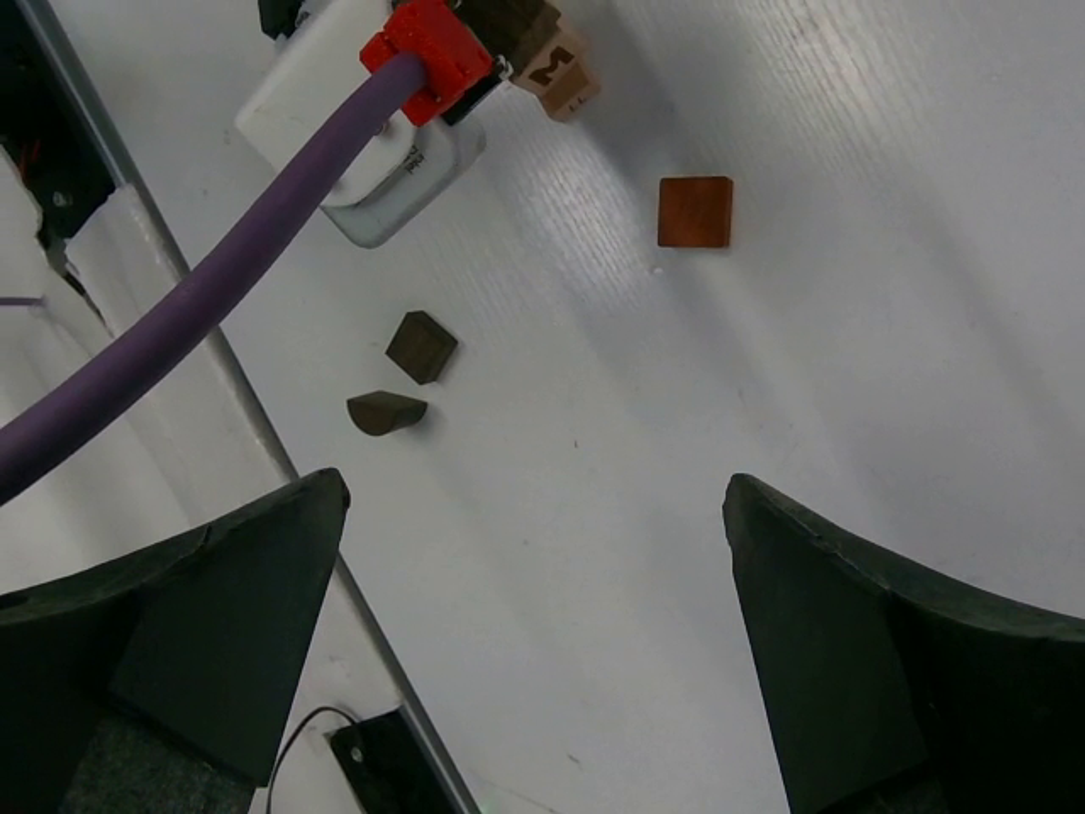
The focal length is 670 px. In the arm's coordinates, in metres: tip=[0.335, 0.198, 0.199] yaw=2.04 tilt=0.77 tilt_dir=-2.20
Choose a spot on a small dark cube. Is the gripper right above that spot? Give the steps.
Small dark cube: at (419, 345)
Spot straight below the gripper: (711, 368)
Gap right in the picture ≈ -0.156 m
Gap up in the picture ≈ 0.006 m
Picture right, in the arm's axes = (cos(yaw), sin(yaw)) = (cos(2.04), sin(2.04)) = (-0.452, 0.892)
Picture up, in the arm's axes = (-sin(yaw), cos(yaw)) = (-0.892, -0.452)
Move = gap right · picture right + gap up · picture up = -0.156 · (-0.452, 0.892) + 0.006 · (-0.892, -0.452) = (0.065, -0.142) m
Goal = tip + move = (0.335, 0.198) + (0.065, -0.142) = (0.400, 0.056) m
Length of the move = √(0.065² + (-0.142)²) = 0.156 m
Lined up (within 0.02 m)? 0.156 ≥ 0.02, so no
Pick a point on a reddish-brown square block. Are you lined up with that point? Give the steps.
Reddish-brown square block: at (695, 211)
Spot straight below the gripper: (711, 368)
Gap right in the picture ≈ -0.006 m
Gap up in the picture ≈ 0.072 m
Picture right, in the arm's axes = (cos(yaw), sin(yaw)) = (cos(2.04), sin(2.04)) = (-0.452, 0.892)
Picture up, in the arm's axes = (-sin(yaw), cos(yaw)) = (-0.892, -0.452)
Move = gap right · picture right + gap up · picture up = -0.006 · (-0.452, 0.892) + 0.072 · (-0.892, -0.452) = (-0.062, -0.038) m
Goal = tip + move = (0.335, 0.198) + (-0.062, -0.038) = (0.273, 0.160) m
Length of the move = √((-0.062)² + (-0.038)²) = 0.073 m
Lined up (within 0.02 m)? 0.073 ≥ 0.02, so no
